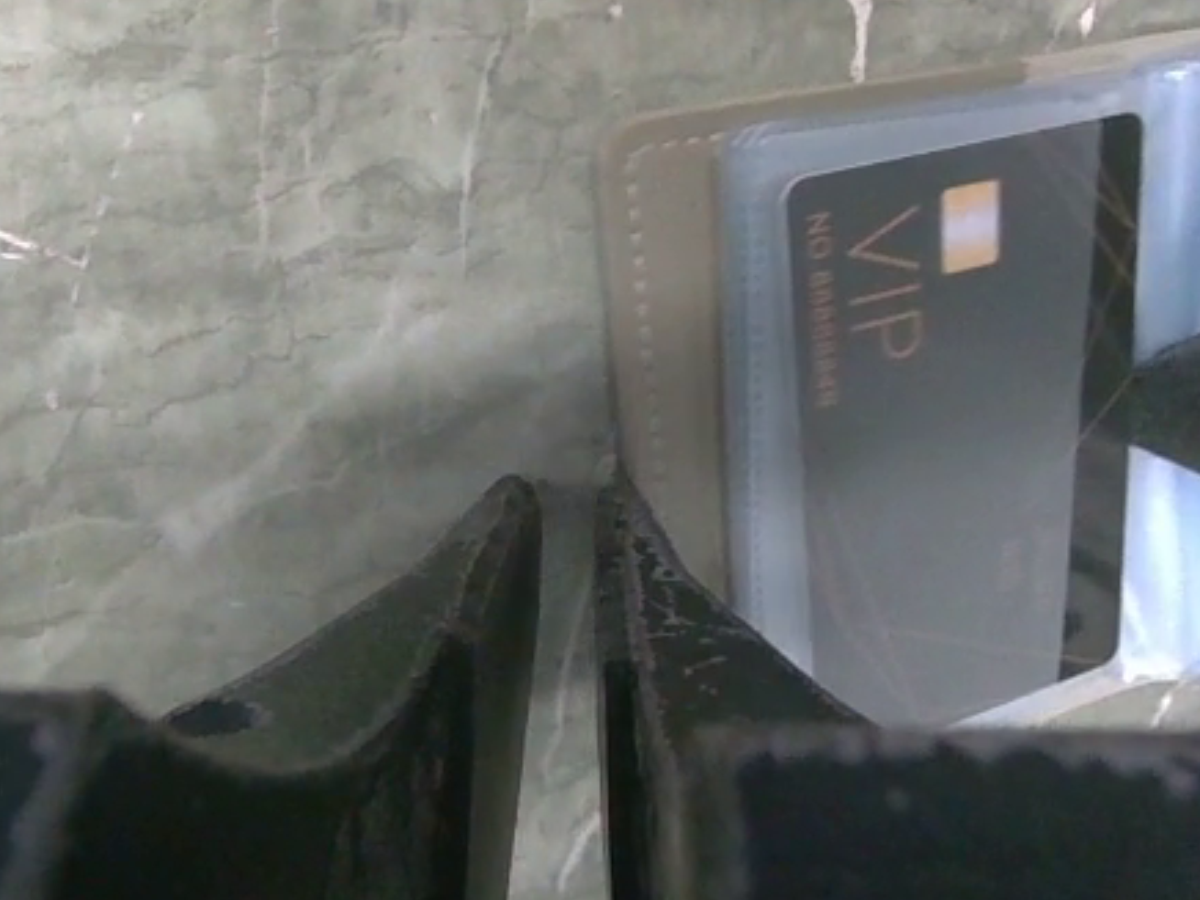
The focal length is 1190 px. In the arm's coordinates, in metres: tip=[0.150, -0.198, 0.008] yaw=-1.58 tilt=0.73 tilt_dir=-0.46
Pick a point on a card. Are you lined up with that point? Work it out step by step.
Card: at (967, 243)
Going straight down, the gripper lands at: (550, 490)
Error right in the image: about 0.055 m
Error up in the image: about 0.031 m
Image right, in the arm's axes = (cos(yaw), sin(yaw)) = (cos(-1.58), sin(-1.58)) = (-0.009, -1.000)
Image up, in the arm's axes = (-sin(yaw), cos(yaw)) = (1.000, -0.009)
Move = error right * image right + error up * image up = 0.055 * (-0.009, -1.000) + 0.031 * (1.000, -0.009) = (0.031, -0.055) m
New position = tip + move = (0.150, -0.198) + (0.031, -0.055) = (0.181, -0.253) m
Distance to move = sqrt(0.031^2 + (-0.055)^2) = 0.063 m
Lined up (within 0.02 m)? 0.063 >= 0.02, so no
